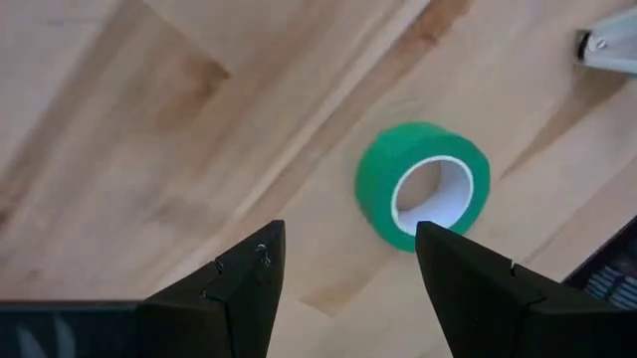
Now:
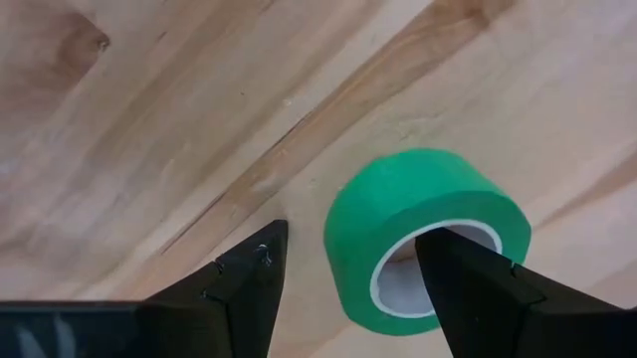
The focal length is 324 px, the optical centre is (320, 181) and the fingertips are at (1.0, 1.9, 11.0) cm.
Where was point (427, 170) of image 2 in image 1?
[415, 131]
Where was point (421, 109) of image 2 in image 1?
[406, 96]
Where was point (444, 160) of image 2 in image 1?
[425, 125]
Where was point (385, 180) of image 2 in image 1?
[390, 140]
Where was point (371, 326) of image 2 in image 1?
[398, 245]
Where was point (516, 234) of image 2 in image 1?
[479, 166]
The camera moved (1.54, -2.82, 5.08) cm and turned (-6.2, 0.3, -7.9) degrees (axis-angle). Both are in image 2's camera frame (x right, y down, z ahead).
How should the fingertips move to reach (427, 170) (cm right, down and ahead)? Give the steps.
Same point in image 1: (415, 131)
Lens distortion: small
Without the rotation = (415, 131) rotated by (6.2, -0.3, 7.9) degrees = (424, 108)
Parallax in y = 108 - 170 = -62 px
Pixels from centre = 108 - 181 = -73 px
Depth = (focal length * move down - pixels from centre * move ahead) / parallax = (324 * (-2.82) - (-73) * 5.08) / (-62) = (-913.68 - (-370.84)) / (-62) = -542.84 / (-62) = 8.8 cm
Right of the camera = (x - centre x) * depth / focal length = (427 - 320) * 8.8 / 324 = 2.9 cm
Down from the camera = (y - centre y) * depth / focal length = (170 - 181) * 8.8 / 324 = -0.3 cm
Offset = (right, down, depth) - fingertips = (2.9, -0.3, 8.8) - (1.0, 1.9, 11.0) = (1.9, -2.2, -2.2) cm
Is that point where the fingertips would close? no
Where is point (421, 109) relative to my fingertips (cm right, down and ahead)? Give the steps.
Same point in image 1: (406, 96)
Lens distortion: small
Without the rotation = (406, 96) rotated by (6.2, -0.3, 7.9) degrees = (421, 71)
Parallax in y = 71 - 109 = -38 px
Pixels from centre = 71 - 181 = -110 px
Depth = (focal length * move down - pixels from centre * move ahead) / parallax = (324 * (-2.82) - (-110) * 5.08) / (-38) = (-913.68 - (-558.8)) / (-38) = -354.88 / (-38) = 9.3 cm
Right of the camera = (x - centre x) * depth / focal length = (421 - 320) * 9.3 / 324 = 2.9 cm
Down from the camera = (y - centre y) * depth / focal length = (109 - 181) * 9.3 / 324 = -2.1 cm
Offset = (right, down, depth) - fingertips = (2.9, -2.1, 9.3) - (1.0, 1.9, 11.0) = (1.9, -4.0, -1.7) cm
Is that point where the fingertips would close? no
